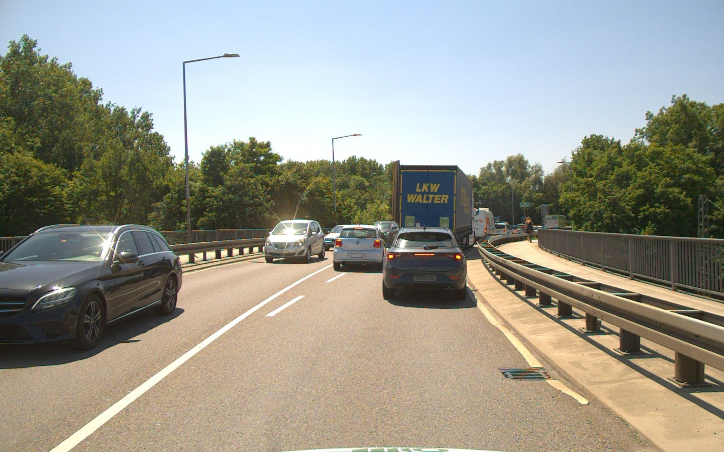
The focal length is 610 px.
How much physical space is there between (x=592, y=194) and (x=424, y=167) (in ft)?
138

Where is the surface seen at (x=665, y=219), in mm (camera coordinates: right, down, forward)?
(28237, -225, 57761)

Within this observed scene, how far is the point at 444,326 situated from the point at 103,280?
4.88 metres

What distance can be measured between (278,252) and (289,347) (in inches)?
614

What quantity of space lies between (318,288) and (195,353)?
7.42 m

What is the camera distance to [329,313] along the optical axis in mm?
10514

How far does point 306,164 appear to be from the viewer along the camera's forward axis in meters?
57.3

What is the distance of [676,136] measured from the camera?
2981 inches

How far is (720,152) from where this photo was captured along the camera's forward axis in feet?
243

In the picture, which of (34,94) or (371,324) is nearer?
(371,324)

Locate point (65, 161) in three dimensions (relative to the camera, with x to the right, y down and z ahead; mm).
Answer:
(-34309, -6626, 69078)

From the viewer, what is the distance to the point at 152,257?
8860 millimetres

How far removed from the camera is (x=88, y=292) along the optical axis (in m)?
7.42

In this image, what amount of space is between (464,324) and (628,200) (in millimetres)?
56517

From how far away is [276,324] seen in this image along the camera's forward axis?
9363mm

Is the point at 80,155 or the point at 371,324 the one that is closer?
the point at 371,324

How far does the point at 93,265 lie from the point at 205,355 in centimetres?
218

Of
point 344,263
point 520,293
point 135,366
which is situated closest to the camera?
point 135,366

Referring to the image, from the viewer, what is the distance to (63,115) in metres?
79.6

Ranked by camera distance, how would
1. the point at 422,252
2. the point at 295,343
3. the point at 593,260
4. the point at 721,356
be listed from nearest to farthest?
the point at 721,356 < the point at 295,343 < the point at 422,252 < the point at 593,260

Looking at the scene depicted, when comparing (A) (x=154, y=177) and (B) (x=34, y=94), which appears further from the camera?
(B) (x=34, y=94)

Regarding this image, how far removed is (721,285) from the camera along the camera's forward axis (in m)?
10.1

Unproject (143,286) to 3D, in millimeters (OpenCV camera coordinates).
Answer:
(-3238, 883, 8782)
